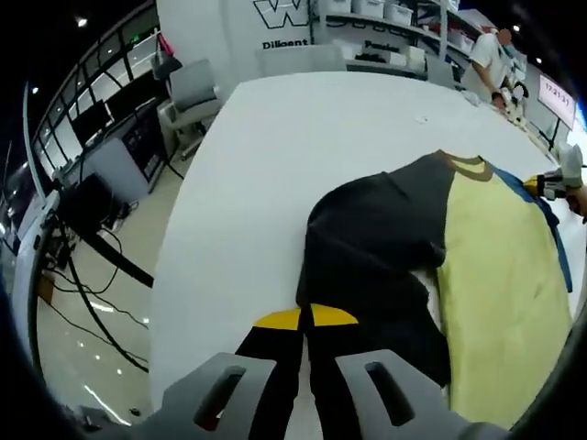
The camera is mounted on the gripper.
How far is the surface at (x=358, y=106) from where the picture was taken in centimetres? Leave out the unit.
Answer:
37.3
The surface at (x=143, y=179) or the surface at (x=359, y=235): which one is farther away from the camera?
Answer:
surface at (x=143, y=179)
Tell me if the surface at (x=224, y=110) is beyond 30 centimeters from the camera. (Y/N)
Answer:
Y
